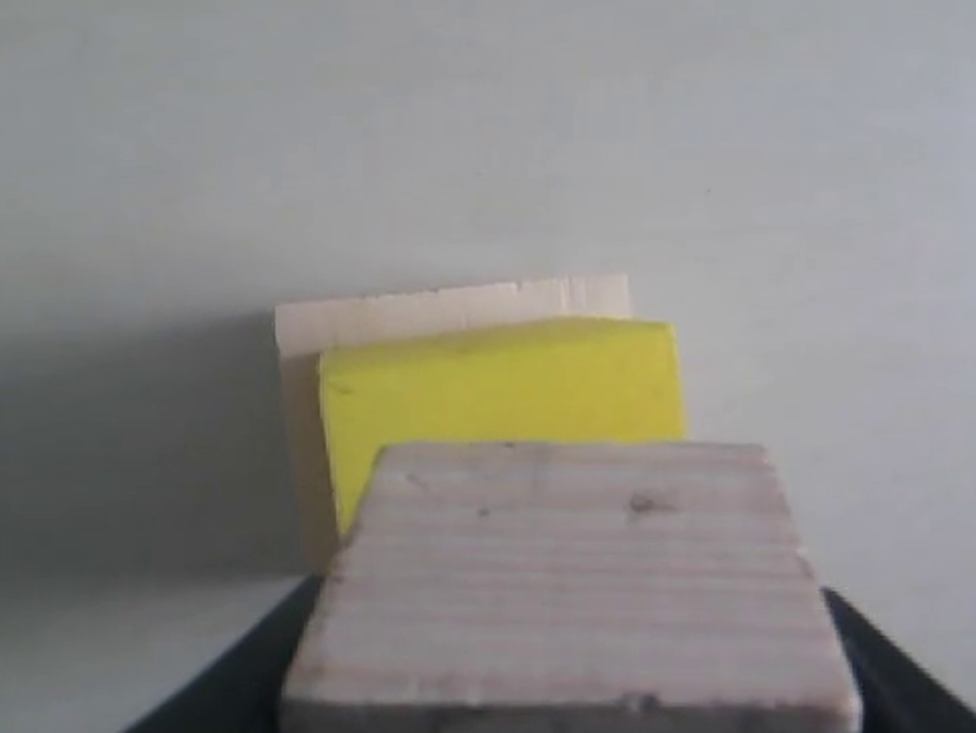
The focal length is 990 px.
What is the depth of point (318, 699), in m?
0.08
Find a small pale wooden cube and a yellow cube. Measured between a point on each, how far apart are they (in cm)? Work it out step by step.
Small pale wooden cube: pixel (570, 703), depth ≈ 7.9 cm
Yellow cube: pixel (570, 379), depth ≈ 16.7 cm
Gap in the image plane ≈ 2.7 cm
Depth gap = 16.7 - 7.9 = 8.8 cm
Distance = √(gap in the image plane² + depth gap²) = √(2.7² + 8.8²) = 9.2 cm
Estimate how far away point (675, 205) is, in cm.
31.2
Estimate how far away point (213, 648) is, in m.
0.29
